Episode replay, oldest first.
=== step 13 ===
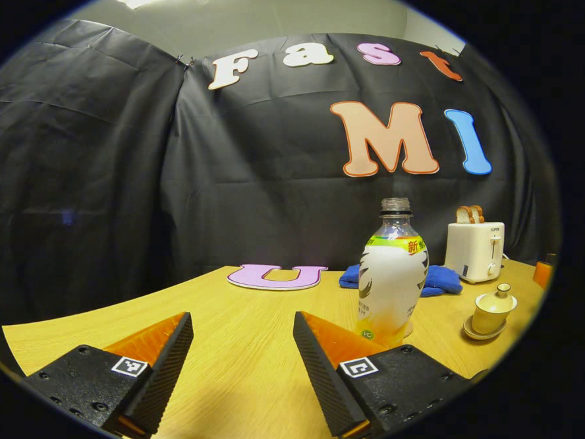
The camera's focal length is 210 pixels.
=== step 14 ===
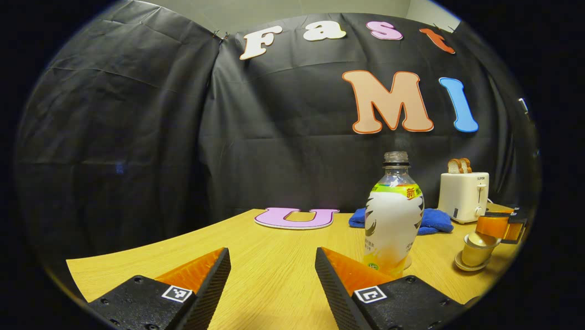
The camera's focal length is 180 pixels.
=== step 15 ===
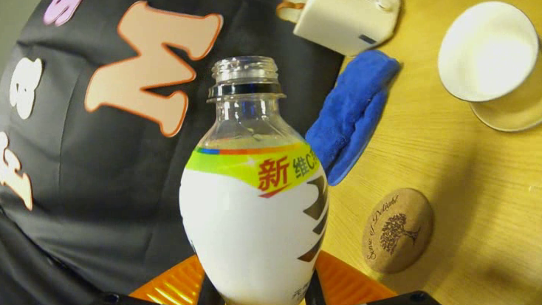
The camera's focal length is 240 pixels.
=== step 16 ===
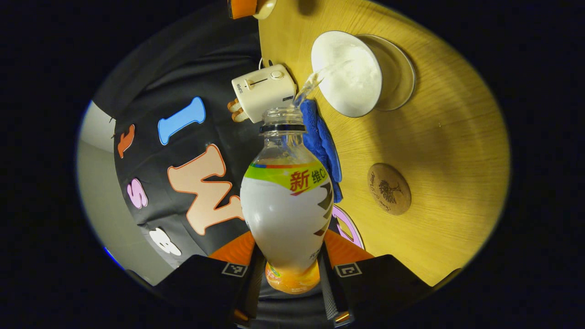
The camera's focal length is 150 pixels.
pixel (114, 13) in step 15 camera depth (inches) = 17.1
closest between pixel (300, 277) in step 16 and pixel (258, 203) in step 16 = pixel (258, 203) in step 16
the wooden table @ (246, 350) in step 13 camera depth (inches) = 9.5
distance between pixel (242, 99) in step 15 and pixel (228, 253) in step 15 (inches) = 2.5
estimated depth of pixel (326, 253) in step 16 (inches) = 3.3
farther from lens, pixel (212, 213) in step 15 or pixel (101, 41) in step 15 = pixel (101, 41) in step 15
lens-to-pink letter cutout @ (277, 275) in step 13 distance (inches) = 25.1
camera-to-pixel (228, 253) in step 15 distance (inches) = 3.0
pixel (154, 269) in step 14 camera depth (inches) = 8.1
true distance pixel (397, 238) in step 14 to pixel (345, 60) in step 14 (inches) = 30.1
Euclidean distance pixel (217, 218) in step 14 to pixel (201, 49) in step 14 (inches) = 43.9
